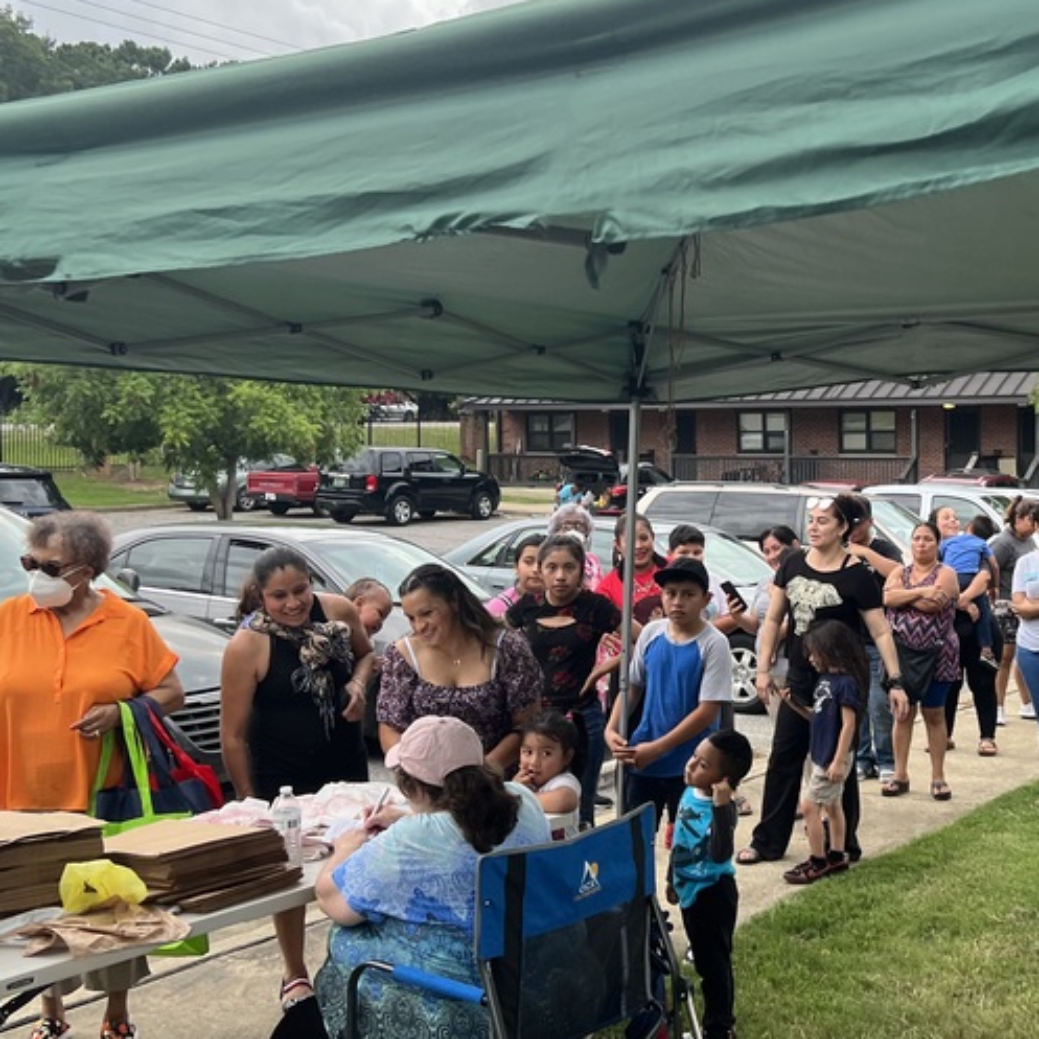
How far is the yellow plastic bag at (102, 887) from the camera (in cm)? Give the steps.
Opposite edges: (58, 894), (144, 882)
Actual size ~ 20.4 cm
Size in pixels = sqrt((144 - 58)**2 + (894 - 882)**2) = 87 px
Focal length ~ 1470 px
Depth = focal length * actual size / size in pixels = 1470 * 20.4 / 87 = 344.7 cm
